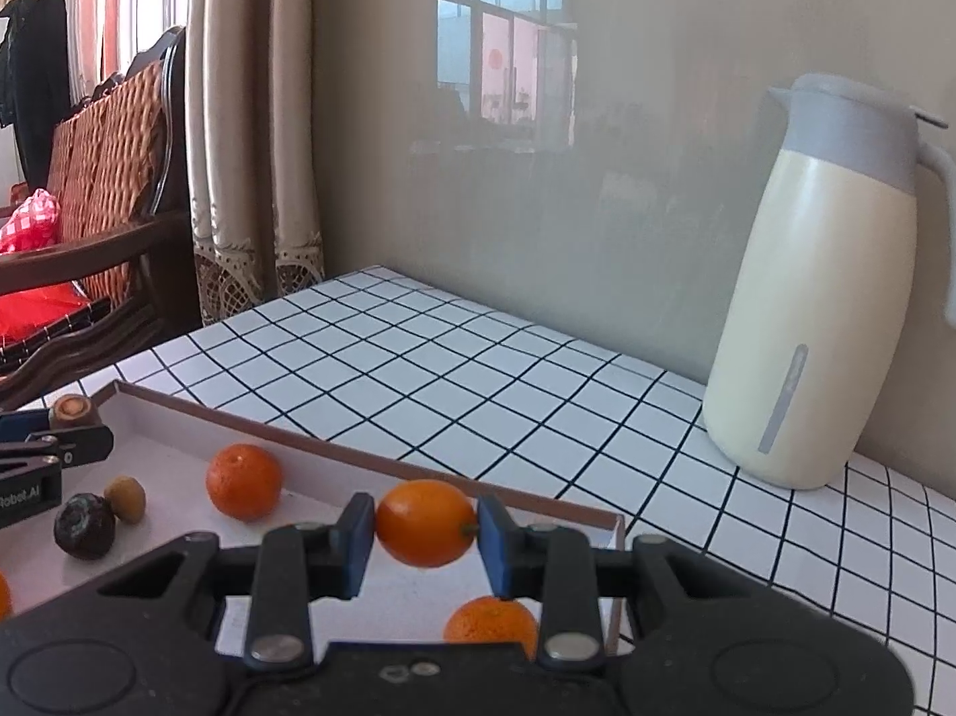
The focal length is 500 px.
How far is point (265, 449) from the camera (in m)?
0.271
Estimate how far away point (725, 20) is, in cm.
26.8
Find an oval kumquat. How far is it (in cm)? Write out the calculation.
Pixel: (426, 523)
Opposite edges: (426, 479), (426, 568)
Apparent span = 568 - 479 = 89 px
True span ≈ 2.5 cm
Distance = focal length · true span / apparent span = 500 · 2.5 / 89 = 14.0 cm
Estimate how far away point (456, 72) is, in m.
0.459
